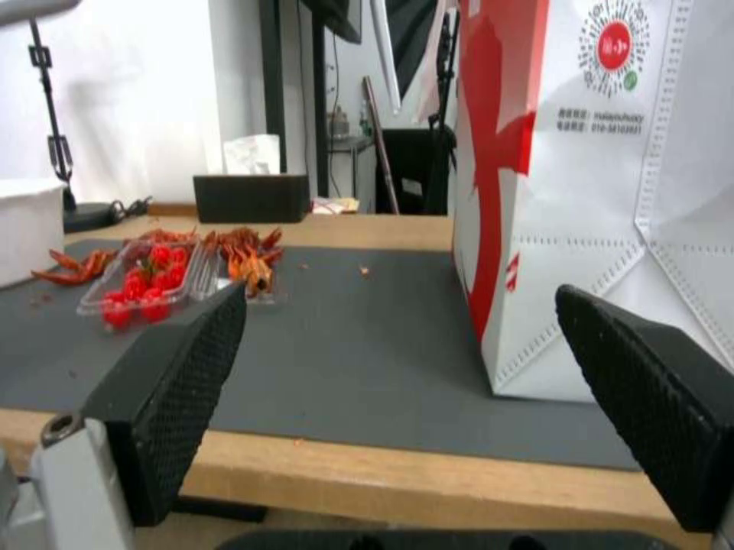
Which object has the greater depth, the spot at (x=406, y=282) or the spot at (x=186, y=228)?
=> The spot at (x=186, y=228).
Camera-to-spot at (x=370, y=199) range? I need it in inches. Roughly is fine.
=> 101 in.
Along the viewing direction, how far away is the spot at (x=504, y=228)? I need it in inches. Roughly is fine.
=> 11 in.
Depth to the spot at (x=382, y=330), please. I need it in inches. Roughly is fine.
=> 15 in.
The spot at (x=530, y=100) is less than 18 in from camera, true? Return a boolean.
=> True
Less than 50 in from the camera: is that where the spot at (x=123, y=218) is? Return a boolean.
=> True
